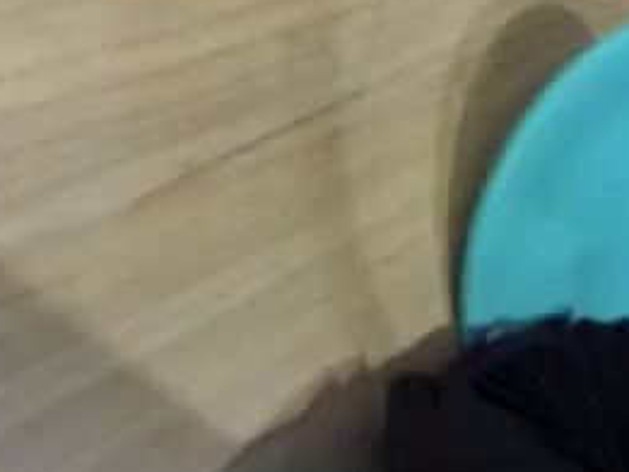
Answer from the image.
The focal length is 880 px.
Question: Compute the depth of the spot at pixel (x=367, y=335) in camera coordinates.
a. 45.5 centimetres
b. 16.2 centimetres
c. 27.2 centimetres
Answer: b.

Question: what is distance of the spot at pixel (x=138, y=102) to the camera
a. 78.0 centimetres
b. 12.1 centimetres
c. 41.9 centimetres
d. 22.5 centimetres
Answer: b.

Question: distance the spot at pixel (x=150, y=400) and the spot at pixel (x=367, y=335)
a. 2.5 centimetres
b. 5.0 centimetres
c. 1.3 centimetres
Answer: b.

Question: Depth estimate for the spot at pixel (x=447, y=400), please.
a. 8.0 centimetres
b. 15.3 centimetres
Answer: b.

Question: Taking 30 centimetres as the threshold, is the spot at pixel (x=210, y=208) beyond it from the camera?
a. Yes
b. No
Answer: b.

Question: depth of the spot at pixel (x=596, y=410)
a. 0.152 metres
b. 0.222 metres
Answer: a.

